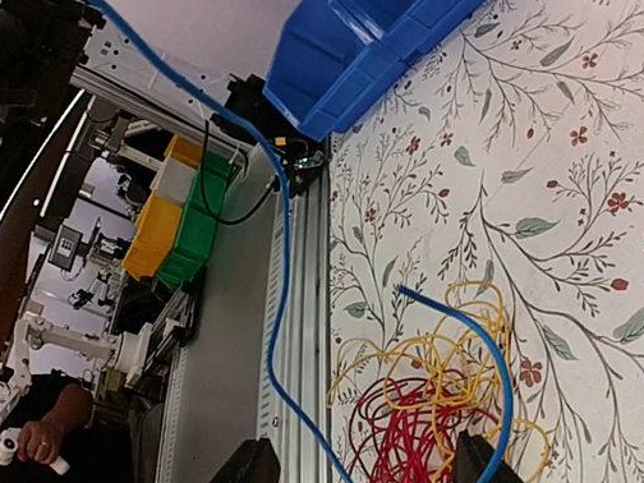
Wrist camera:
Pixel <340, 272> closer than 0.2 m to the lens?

No.

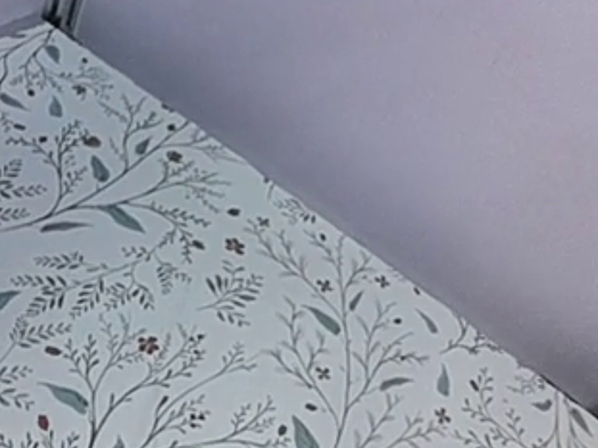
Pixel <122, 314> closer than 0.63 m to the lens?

Yes.

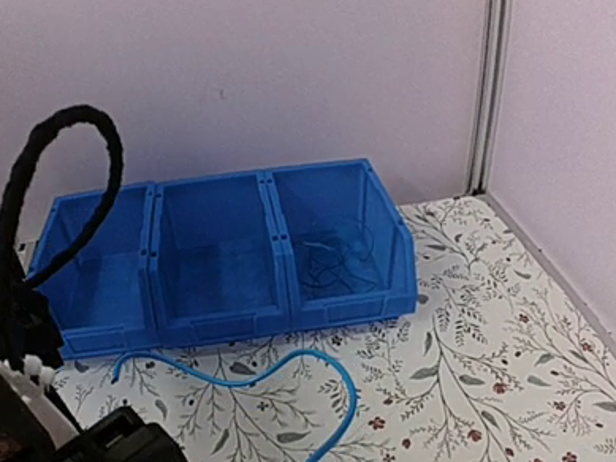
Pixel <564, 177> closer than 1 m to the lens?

Yes.

